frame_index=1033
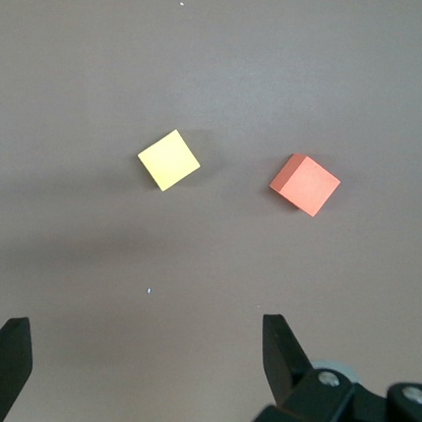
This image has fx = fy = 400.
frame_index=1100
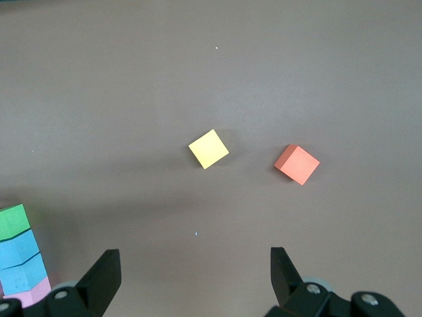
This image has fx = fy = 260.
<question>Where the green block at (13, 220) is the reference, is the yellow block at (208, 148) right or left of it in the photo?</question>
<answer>right</answer>
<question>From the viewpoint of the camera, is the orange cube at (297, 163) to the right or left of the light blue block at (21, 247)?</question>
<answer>right</answer>
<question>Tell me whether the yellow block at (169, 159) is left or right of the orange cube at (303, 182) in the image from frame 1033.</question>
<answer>left</answer>
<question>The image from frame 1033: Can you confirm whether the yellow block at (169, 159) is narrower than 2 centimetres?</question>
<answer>No.</answer>
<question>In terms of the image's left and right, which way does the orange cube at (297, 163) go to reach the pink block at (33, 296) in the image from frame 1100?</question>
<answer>left</answer>
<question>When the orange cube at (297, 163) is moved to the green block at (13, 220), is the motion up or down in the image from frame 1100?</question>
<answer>down</answer>
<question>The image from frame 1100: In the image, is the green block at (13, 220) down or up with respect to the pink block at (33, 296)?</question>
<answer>up</answer>
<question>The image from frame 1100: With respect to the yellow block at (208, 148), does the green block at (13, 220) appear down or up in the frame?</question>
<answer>down</answer>
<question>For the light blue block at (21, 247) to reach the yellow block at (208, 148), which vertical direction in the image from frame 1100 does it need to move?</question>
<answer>up</answer>
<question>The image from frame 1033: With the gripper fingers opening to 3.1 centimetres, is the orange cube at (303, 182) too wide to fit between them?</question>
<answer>Yes.</answer>
